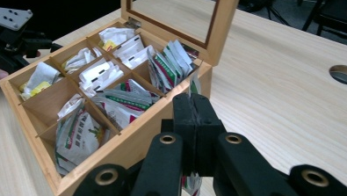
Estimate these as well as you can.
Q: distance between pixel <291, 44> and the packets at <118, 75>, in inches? 13.9 inches or so.
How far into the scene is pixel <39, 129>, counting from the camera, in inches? Around 9.4 inches.
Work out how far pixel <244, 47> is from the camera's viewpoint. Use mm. It's roughly 398 millimeters from the lens.
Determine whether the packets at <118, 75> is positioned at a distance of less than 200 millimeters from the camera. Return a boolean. False
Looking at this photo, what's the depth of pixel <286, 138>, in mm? Looks like 267 millimeters.
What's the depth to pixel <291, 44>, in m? 0.390 meters or so.
